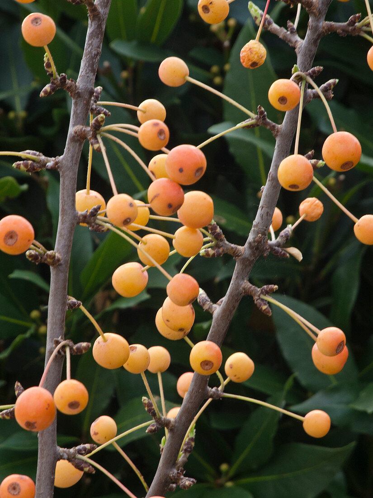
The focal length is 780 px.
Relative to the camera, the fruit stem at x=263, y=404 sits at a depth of 23.3 centimetres.
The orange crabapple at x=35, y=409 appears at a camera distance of 18.6 centimetres.
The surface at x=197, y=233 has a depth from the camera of 21.1 centimetres.
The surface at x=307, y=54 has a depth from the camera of 22.4 centimetres.
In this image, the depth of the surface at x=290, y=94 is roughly 21.1 centimetres.
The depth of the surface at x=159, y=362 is 25.6 centimetres.
